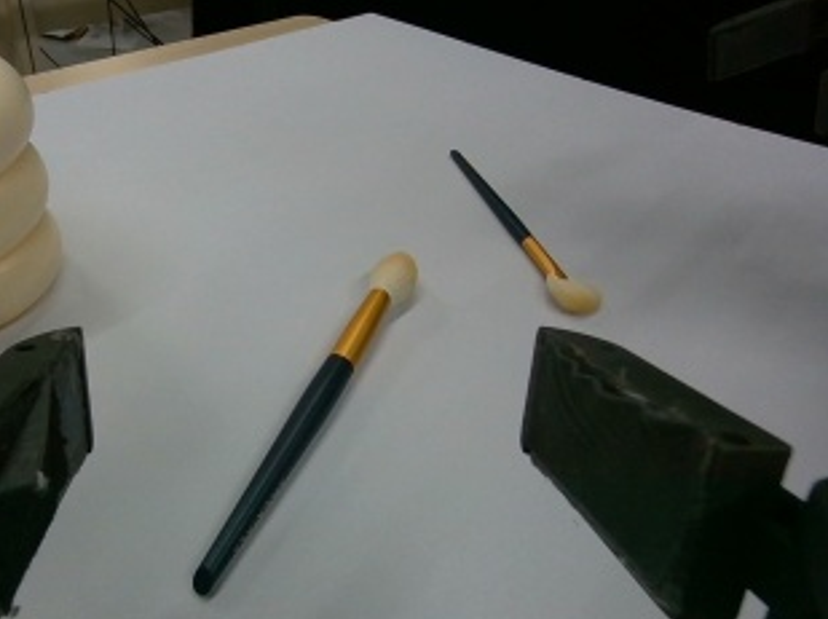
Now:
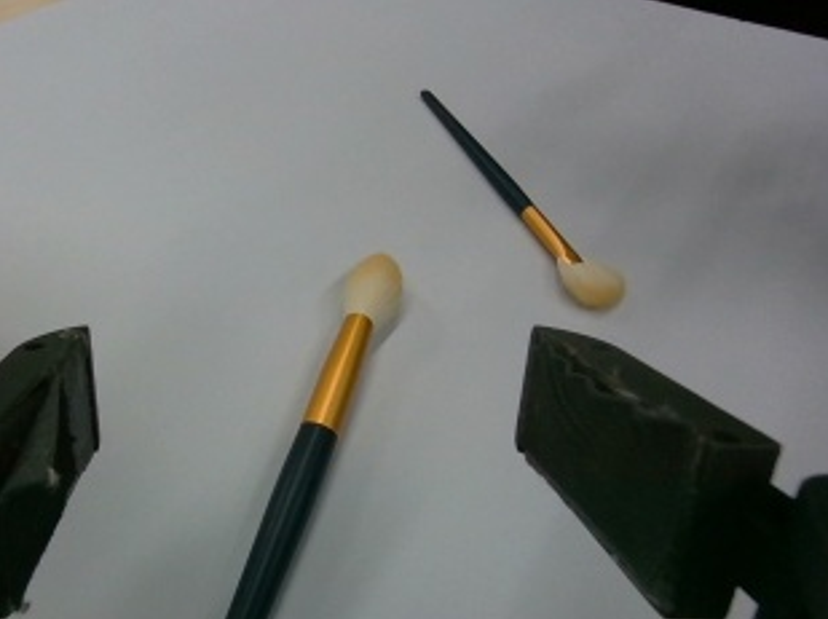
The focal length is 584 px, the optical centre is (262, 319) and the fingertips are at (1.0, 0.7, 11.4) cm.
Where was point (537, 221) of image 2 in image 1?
[533, 247]
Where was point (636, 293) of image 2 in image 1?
[611, 306]
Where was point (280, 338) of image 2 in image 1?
[316, 306]
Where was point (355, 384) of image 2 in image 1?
[372, 337]
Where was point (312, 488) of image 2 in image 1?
[326, 405]
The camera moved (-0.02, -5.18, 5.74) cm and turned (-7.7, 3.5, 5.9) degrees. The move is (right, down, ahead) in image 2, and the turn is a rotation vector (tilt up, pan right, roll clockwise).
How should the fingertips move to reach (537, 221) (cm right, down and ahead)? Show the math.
Match in image 1: (533, 247)
Lens distortion: small
Without the rotation = (533, 247) rotated by (7.7, -3.5, -5.9) degrees = (485, 142)
Parallax in y = 142 − 221 = -79 px
Pixels from centre = 142 − 319 = -177 px
Depth = (focal length × move down − pixels from centre × move ahead) ÷ parallax = (584 × (-5.18) − (-177) × 5.74) ÷ (-79) = (-3025.12 − (-1015.98)) ÷ (-79) = -2009.14 ÷ (-79) = 25.4 cm
Right of the camera = (x − centre x) × depth ÷ focal length = (537 − 262) × 25.4 ÷ 584 = 12.0 cm
Down from the camera = (y − centre y) × depth ÷ focal length = (221 − 319) × 25.4 ÷ 584 = -4.3 cm
From the fingertips = (right, down, depth) − fingertips = (12.0, -4.3, 25.4) − (1.0, 0.7, 11.4) = (11.0, -5.0, 14.0) cm
Between the fingers? no
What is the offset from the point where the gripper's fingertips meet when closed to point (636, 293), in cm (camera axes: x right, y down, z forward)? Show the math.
Match in image 1: (611, 306)
Lens distortion: small
Without the rotation = (611, 306) rotated by (7.7, -3.5, -5.9) degrees = (562, 195)
Parallax in y = 195 − 293 = -98 px
Pixels from centre = 195 − 319 = -124 px
Depth = (focal length × move down − pixels from centre × move ahead) ÷ parallax = (584 × (-5.18) − (-124) × 5.74) ÷ (-98) = (-3025.12 − (-711.76)) ÷ (-98) = -2313.36 ÷ (-98) = 23.6 cm
Right of the camera = (x − centre x) × depth ÷ focal length = (636 − 262) × 23.6 ÷ 584 = 15.1 cm
Down from the camera = (y − centre y) × depth ÷ focal length = (293 − 319) × 23.6 ÷ 584 = -1.1 cm
From the fingertips = (right, down, depth) − fingertips = (15.1, -1.1, 23.6) − (1.0, 0.7, 11.4) = (14.1, -1.8, 12.2) cm
Between the fingers? no
